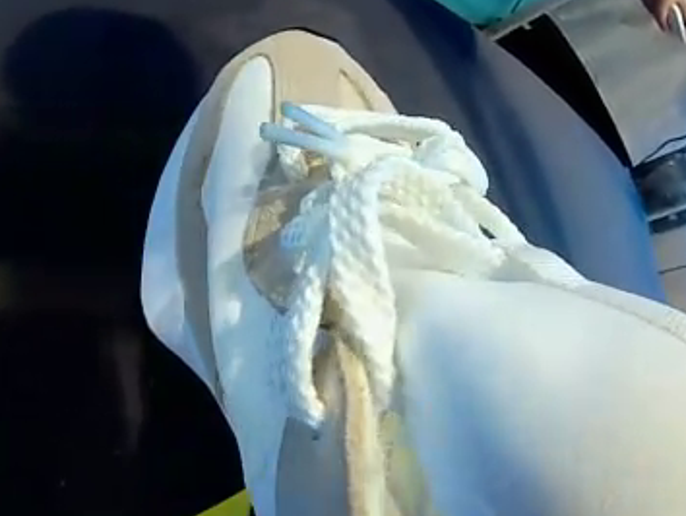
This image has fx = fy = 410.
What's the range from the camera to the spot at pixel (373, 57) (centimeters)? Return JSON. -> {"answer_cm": 26.2}
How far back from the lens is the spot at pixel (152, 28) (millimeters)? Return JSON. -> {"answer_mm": 174}
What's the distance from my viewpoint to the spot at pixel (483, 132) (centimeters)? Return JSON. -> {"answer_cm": 31.1}
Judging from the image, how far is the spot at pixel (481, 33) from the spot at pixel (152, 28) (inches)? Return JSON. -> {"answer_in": 15.1}
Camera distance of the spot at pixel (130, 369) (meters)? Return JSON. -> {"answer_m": 0.122}
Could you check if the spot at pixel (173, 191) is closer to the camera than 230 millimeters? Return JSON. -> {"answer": true}
